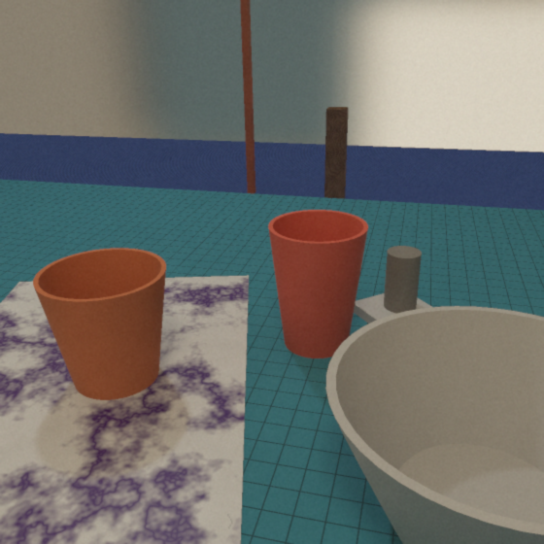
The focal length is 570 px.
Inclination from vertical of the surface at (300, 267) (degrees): 6 deg
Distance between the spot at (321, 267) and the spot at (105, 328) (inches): 5.5in
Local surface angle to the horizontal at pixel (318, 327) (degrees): 84 deg
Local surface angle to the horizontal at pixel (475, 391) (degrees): 66 deg
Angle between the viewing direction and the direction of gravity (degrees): 66 deg
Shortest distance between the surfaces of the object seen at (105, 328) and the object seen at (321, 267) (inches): 2.9in
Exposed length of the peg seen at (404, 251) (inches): 1.9in
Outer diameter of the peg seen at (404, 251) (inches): 1.0in
